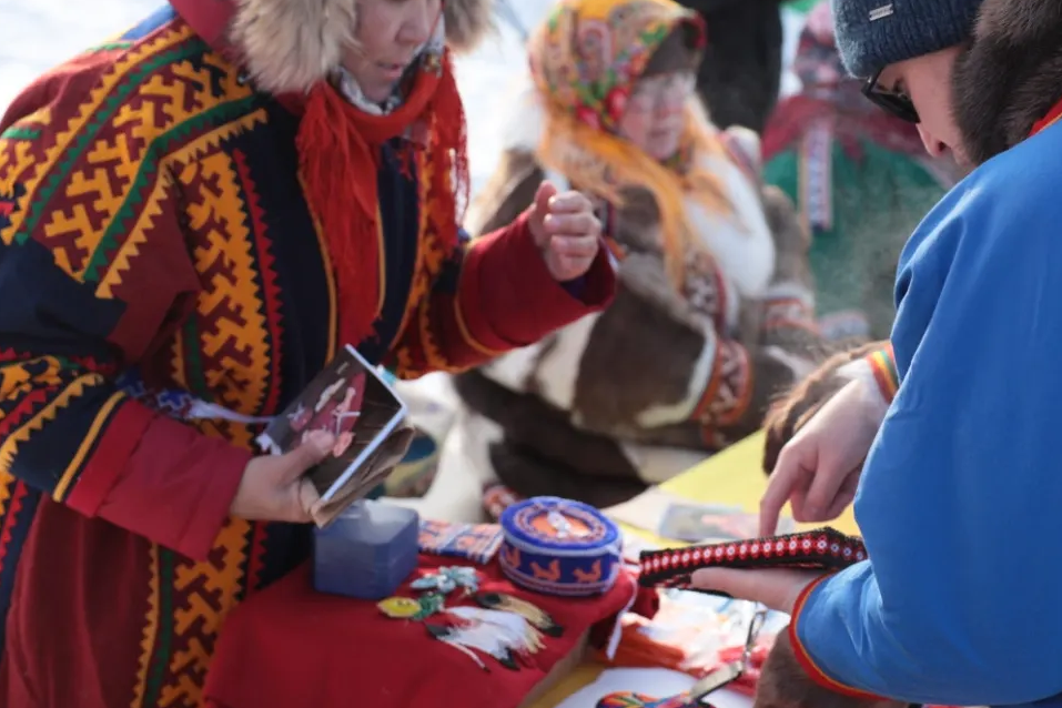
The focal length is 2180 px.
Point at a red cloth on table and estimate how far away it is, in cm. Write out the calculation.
Pixel: (378, 675)
Edge pixels: (205, 681), (651, 606)
Apparent size = √((651 − 205)² + (681 − 606)²) = 452 px
Real size ≈ 39.1 cm
Depth = focal length × real size / apparent size = 2180 × 39.1 / 452 = 188.6 cm
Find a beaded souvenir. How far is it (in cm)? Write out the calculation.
Pixel: (750, 556)
Edge pixels: (637, 568), (863, 545)
Apparent size = √((863 − 637)² + (568 − 545)²) = 227 px
Real size ≈ 18.4 cm
Depth = focal length × real size / apparent size = 2180 × 18.4 / 227 = 176.7 cm
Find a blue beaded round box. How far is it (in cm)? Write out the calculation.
Pixel: (559, 547)
Edge pixels: (501, 527), (623, 565)
Apparent size = √((623 − 501)² + (565 − 527)²) = 128 px
Real size ≈ 12.2 cm
Depth = focal length × real size / apparent size = 2180 × 12.2 / 128 = 207.8 cm
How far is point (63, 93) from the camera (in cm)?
190.3
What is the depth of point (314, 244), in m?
2.004
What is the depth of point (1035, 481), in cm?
138.4
